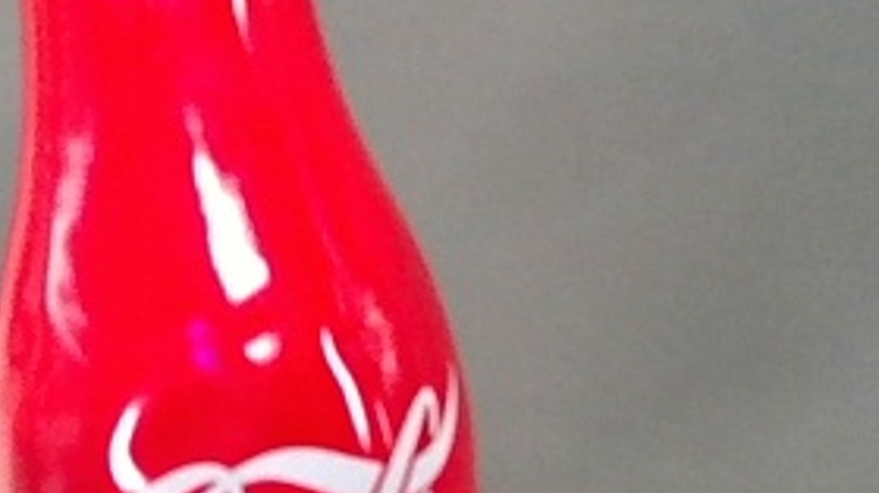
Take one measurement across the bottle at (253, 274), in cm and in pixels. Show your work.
Actual span: about 3.9 cm
Edge pixels: (3, 297), (422, 260)
Span in the image = sqrt((422 - 3)^2 + (297 - 260)^2) = 421 px
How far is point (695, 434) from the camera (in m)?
0.35
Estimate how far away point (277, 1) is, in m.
0.11
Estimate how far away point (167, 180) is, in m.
0.10
